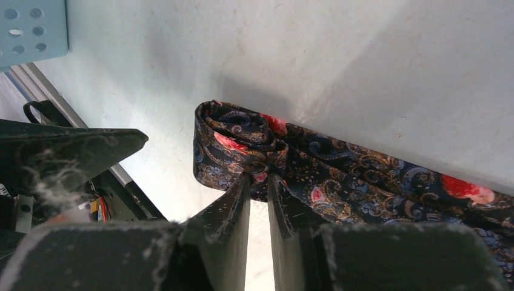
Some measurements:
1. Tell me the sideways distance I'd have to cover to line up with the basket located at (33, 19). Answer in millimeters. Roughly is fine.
Left by 175 millimeters.
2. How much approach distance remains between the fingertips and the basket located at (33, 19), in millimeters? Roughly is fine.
122 millimeters.
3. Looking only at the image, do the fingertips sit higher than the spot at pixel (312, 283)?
Yes.
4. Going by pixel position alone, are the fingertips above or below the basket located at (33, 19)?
Below.
